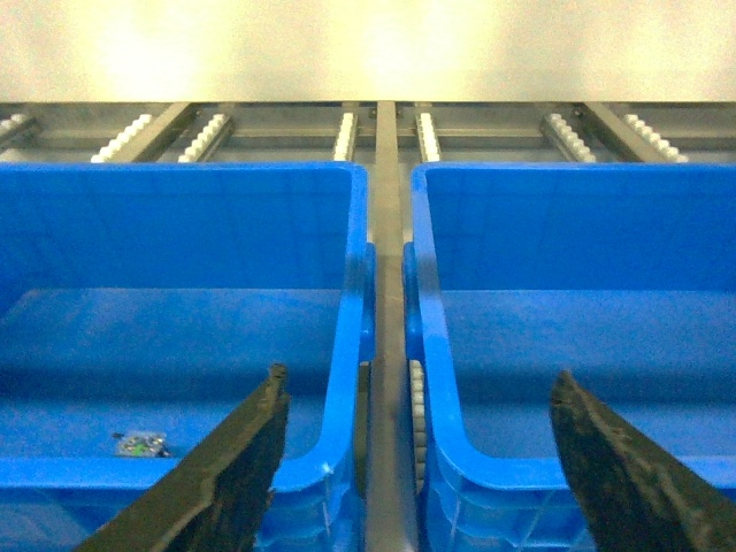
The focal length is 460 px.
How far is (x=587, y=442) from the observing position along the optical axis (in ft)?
0.281

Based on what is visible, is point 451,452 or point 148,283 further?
point 148,283

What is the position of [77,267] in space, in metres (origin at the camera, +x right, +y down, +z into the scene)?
(-0.344, -0.024, 0.524)

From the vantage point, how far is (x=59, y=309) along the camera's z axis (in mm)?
521

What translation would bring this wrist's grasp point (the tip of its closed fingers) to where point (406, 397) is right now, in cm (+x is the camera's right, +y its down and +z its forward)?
(1.7, 7.8, 32.5)

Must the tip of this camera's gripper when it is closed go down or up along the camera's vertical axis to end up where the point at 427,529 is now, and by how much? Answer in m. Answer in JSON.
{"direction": "down", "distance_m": 0.143}

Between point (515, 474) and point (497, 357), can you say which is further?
point (497, 357)

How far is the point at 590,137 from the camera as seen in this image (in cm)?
96.4

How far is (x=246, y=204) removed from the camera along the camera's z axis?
1.514 ft

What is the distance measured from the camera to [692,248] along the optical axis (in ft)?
1.647

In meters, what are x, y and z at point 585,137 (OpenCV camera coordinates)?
(0.438, -0.318, 0.967)

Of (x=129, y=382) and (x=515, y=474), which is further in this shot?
(x=129, y=382)

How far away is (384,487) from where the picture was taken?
356mm

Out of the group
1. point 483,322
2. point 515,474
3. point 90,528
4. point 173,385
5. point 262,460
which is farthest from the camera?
point 483,322

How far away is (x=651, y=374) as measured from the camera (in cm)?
46.2

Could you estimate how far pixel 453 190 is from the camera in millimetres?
453

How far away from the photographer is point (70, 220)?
48.1cm

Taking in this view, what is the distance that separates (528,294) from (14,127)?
3.675ft

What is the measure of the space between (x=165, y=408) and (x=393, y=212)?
389mm

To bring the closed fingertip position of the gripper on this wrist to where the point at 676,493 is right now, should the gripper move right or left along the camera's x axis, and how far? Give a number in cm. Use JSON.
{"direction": "right", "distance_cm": 3.5}

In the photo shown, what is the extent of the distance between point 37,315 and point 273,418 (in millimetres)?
562

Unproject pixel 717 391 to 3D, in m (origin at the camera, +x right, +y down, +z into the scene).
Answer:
(0.330, 0.101, 0.448)

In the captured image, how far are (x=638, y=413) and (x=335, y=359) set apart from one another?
326 millimetres

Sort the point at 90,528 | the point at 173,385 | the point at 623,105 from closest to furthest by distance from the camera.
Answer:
1. the point at 90,528
2. the point at 173,385
3. the point at 623,105

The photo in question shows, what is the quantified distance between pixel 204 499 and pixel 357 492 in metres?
0.291

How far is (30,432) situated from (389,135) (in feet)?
2.319

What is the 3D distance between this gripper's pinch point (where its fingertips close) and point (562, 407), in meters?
0.030
